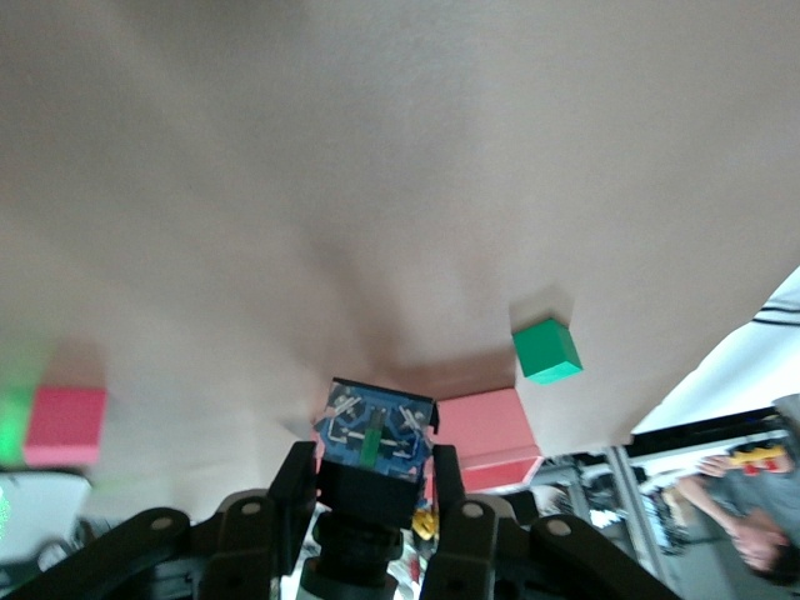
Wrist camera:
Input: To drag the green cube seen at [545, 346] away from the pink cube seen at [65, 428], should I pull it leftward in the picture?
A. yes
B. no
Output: B
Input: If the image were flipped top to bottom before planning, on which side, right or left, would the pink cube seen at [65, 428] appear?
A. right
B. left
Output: B
